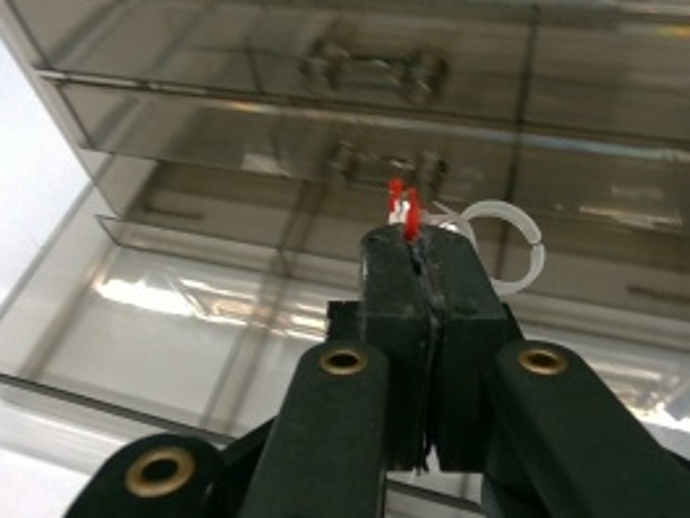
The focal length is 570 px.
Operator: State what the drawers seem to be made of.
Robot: Clear plastic, likely acrylic
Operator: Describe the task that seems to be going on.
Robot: The gripper seems to be putting a small item into an open drawer or taking it out.
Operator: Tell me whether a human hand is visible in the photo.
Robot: No, none is visible.
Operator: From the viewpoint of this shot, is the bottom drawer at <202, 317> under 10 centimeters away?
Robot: No.
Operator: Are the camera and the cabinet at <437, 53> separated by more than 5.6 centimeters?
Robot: Yes.
